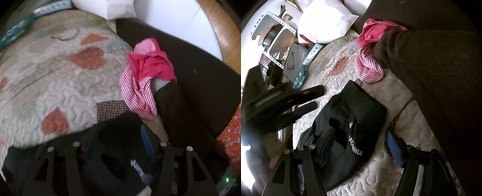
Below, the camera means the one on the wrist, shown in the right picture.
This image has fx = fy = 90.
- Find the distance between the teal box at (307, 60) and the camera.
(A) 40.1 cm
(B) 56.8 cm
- B
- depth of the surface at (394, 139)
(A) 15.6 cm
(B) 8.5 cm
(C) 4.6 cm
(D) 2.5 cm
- B
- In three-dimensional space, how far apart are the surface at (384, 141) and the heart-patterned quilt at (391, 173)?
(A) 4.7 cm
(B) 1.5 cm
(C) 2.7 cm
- A
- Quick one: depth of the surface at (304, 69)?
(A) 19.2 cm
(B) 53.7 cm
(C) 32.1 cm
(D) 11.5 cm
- B
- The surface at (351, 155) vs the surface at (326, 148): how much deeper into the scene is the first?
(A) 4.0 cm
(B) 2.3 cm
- A
